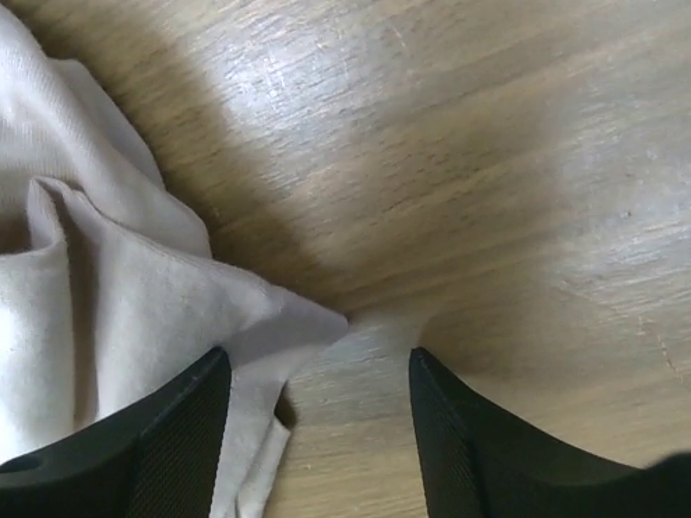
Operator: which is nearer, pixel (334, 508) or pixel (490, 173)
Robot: pixel (490, 173)
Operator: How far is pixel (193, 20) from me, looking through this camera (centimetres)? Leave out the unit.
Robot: 13.1
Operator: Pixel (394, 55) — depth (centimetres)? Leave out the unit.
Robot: 12.3
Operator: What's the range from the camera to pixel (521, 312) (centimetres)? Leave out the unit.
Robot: 13.9
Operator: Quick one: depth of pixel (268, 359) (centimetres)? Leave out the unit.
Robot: 15.1
